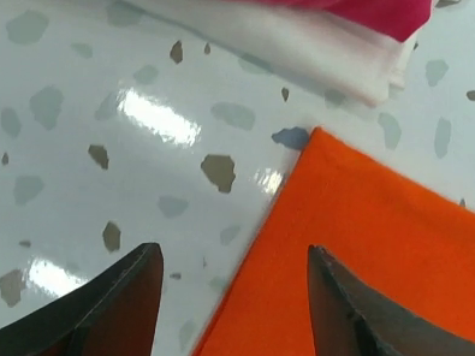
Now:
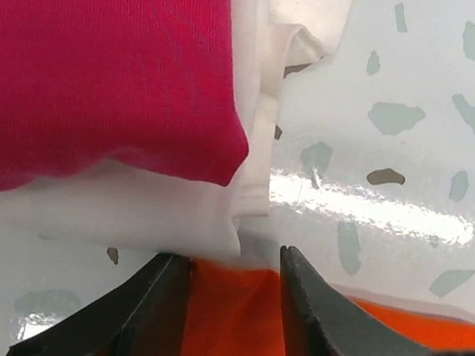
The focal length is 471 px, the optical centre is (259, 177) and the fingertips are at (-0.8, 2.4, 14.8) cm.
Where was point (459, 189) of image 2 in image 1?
out of view
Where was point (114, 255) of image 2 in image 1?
[285, 94]
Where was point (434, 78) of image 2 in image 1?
out of view
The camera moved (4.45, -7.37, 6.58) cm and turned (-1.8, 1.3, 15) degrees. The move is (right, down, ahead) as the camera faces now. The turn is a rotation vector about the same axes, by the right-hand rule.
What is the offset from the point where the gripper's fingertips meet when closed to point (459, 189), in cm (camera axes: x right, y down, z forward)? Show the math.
Match in image 1: out of view, so can't triangulate
Estimated depth ≈ 17.1 cm
Right of the camera = (x - centre x) × depth / focal length = (459 - 259) × 17.1 / 471 = 7.3 cm
Down from the camera = (y - centre y) × depth / focal length = (189 - 177) × 17.1 / 471 = 0.4 cm
From the fingertips = (right, down, depth) - fingertips = (7.3, 0.4, 17.1) - (-0.8, 2.4, 14.8) = (8.1, -2.0, 2.3) cm
Between the fingers? no
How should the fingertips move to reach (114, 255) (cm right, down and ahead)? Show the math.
Match in image 1: (285, 94)
Lens distortion: small
With the camera's turn undone = (285, 94) rotated by (1.8, -1.3, -15) degrees = (250, 76)
Parallax in y = 76 - 255 = -179 px
Pixels from centre = 76 - 177 = -101 px
Depth = (focal length × move down - pixels from centre × move ahead) / parallax = (471 × (-7.37) - (-101) × 6.58) / (-179) = (-3471.27 - (-664.58)) / (-179) = -2806.69 / (-179) = 15.7 cm
Right of the camera = (x - centre x) × depth / focal length = (114 - 259) × 15.7 / 471 = -4.8 cm
Down from the camera = (y - centre y) × depth / focal length = (255 - 177) × 15.7 / 471 = 2.6 cm
From the fingertips = (right, down, depth) - fingertips = (-4.8, 2.6, 15.7) - (-0.8, 2.4, 14.8) = (-4.0, 0.2, 0.9) cm
Between the fingers? maybe
